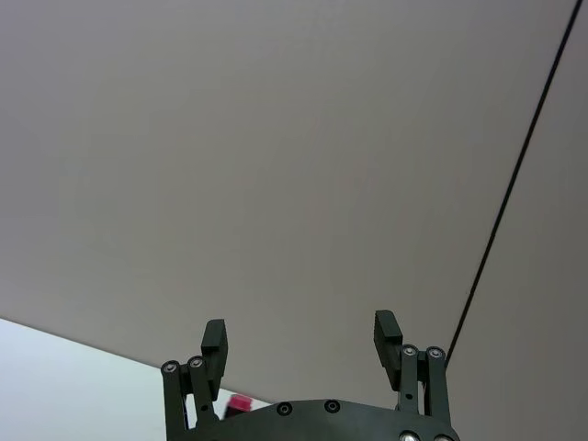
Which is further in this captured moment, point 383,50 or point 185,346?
point 185,346

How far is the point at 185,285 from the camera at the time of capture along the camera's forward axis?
1.280 ft

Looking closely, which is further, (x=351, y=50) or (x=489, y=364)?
(x=489, y=364)

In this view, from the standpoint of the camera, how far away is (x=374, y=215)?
331 mm

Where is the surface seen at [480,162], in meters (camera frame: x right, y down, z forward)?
(0.159, -0.049, 0.303)

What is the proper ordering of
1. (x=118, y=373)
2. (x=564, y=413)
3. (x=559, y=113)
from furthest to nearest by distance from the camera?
(x=118, y=373) → (x=564, y=413) → (x=559, y=113)

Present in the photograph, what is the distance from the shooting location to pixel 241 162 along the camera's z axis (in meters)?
0.35

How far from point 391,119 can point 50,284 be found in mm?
425

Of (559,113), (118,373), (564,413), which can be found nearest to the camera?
(559,113)

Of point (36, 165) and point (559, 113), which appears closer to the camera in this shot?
point (559, 113)

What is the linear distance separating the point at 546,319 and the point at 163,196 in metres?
0.38

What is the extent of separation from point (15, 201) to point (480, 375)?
532 millimetres

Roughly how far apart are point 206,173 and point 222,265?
0.10 meters

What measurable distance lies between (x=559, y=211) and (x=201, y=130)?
32.3 cm

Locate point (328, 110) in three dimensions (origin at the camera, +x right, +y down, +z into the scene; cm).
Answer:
(3.3, -9.7, 31.8)

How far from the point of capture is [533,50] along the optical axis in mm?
277

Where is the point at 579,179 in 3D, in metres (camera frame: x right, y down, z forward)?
(0.234, -0.033, 0.290)

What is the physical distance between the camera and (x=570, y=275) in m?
0.31

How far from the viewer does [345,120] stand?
317 millimetres

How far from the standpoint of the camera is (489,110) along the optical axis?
0.960ft

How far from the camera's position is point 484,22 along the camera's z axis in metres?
0.28

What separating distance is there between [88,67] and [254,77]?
0.17m

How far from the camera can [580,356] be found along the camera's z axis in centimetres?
32.3
